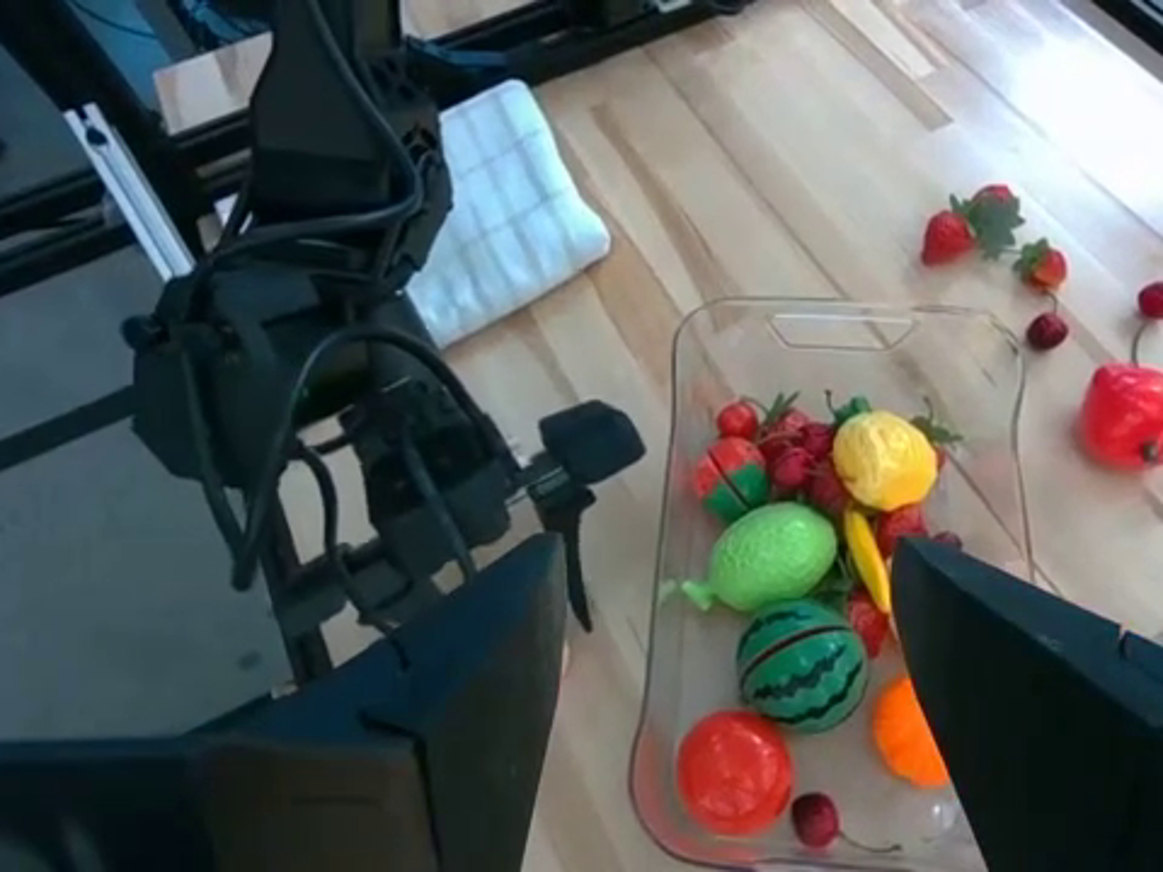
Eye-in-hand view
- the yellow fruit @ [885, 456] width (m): 0.051
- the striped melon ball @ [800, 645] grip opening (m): 0.061
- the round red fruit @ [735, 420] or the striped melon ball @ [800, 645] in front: striped melon ball
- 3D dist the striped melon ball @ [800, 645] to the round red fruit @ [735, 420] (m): 0.144
